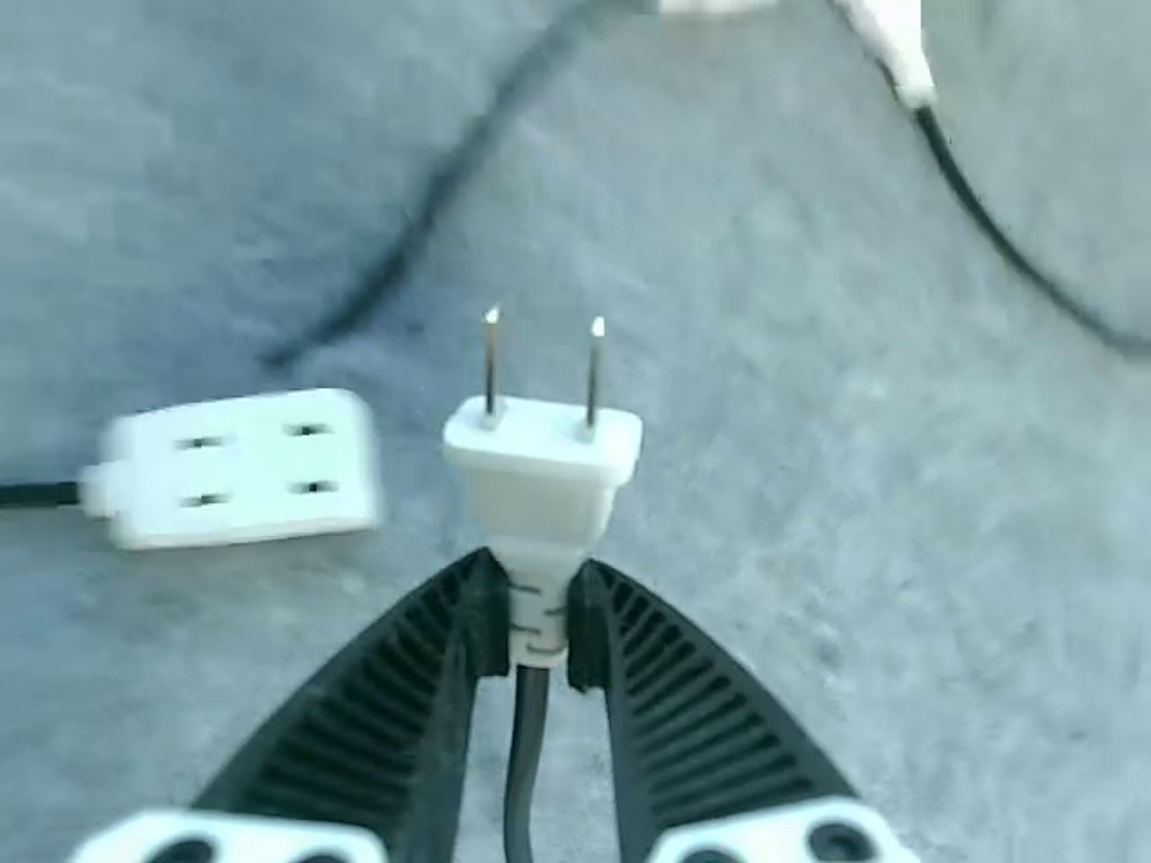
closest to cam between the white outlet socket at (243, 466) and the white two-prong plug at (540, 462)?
white two-prong plug

